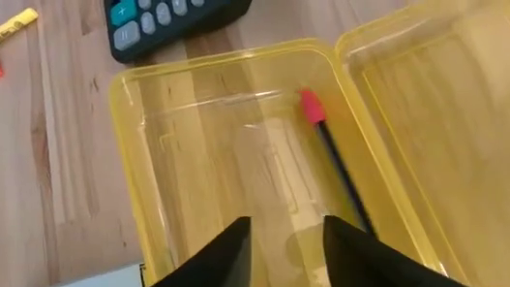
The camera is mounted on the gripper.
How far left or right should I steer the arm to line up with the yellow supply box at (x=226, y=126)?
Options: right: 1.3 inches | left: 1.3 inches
left: 1.3 inches
